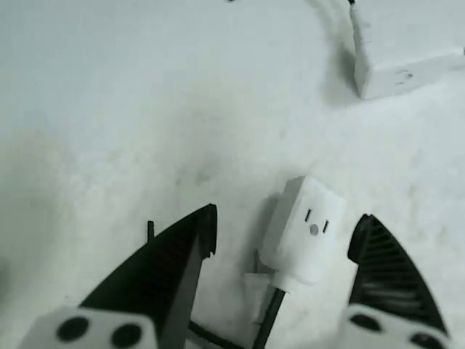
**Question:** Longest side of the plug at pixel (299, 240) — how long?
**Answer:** 0.059 metres.

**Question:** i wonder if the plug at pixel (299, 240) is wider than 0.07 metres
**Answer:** No.

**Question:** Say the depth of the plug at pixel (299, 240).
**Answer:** 0.170 metres.

